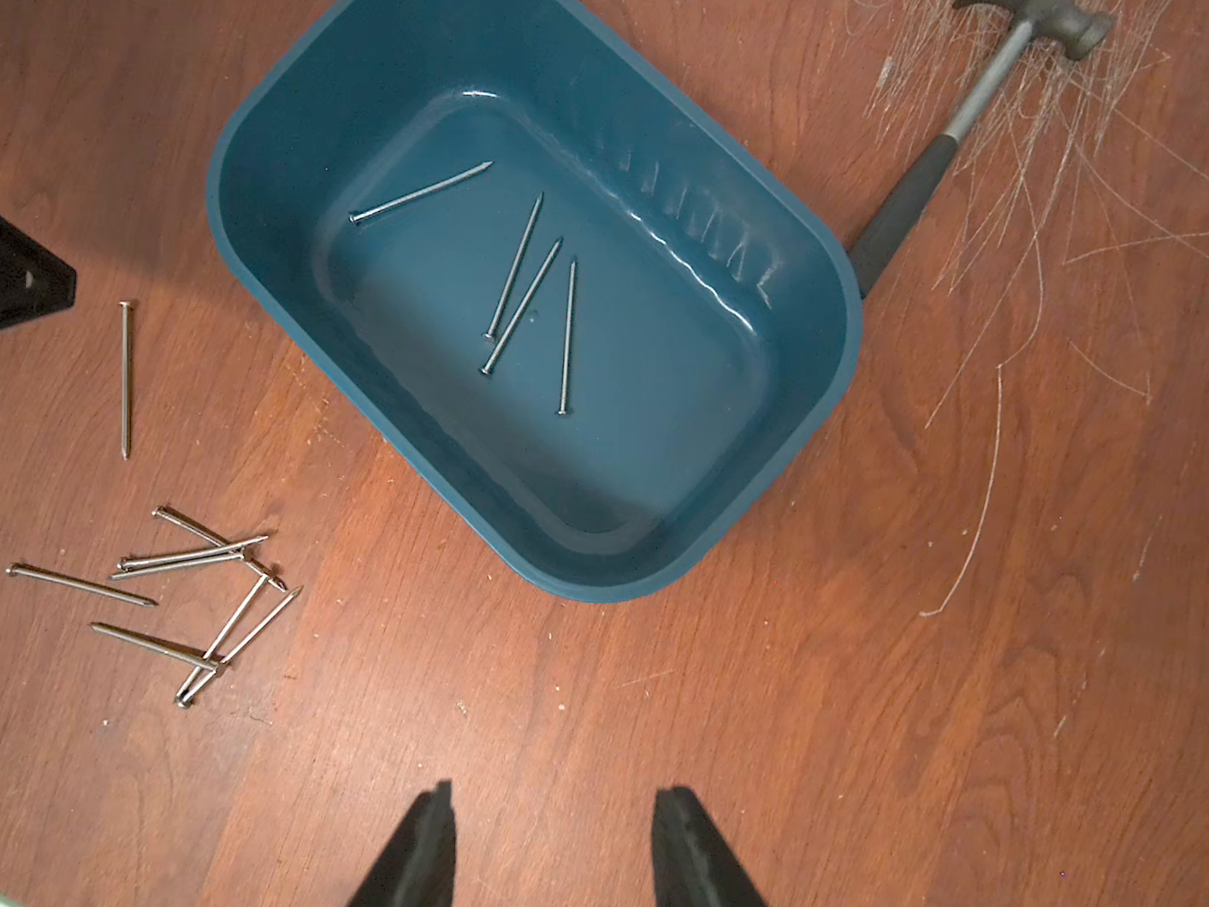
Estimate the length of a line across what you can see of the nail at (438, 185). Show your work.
Physical size ≈ 7.2 cm
Opposite edges: (351, 220), (489, 166)
Apparent size = √((489 - 351)² + (220 - 166)²) = 148 px
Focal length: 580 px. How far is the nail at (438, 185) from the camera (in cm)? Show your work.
Depth = focal length × physical size / apparent size = 580 × 7.2 / 148 = 28.2 cm
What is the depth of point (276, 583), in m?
0.271
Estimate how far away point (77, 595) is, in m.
0.277
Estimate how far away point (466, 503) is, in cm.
20.4
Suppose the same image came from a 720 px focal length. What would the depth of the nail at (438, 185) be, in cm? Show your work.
Depth = focal length × physical size / apparent size = 720 × 7.2 / 148 = 35.0 cm
